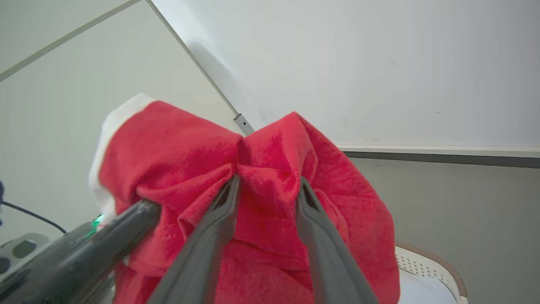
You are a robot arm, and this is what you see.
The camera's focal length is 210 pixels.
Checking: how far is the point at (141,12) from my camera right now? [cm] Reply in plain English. The estimated depth of the point at (141,12) from the camera is 58.4 cm.
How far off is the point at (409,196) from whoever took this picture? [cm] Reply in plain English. The point at (409,196) lies at roughly 66.1 cm from the camera.
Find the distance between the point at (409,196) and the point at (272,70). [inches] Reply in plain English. The estimated distance from the point at (272,70) to the point at (409,196) is 27.6 in.
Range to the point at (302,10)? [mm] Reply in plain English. The point at (302,10) sits 583 mm from the camera.
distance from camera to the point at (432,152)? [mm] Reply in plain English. The camera is separated from the point at (432,152) by 649 mm.
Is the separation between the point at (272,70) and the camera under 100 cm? Yes.
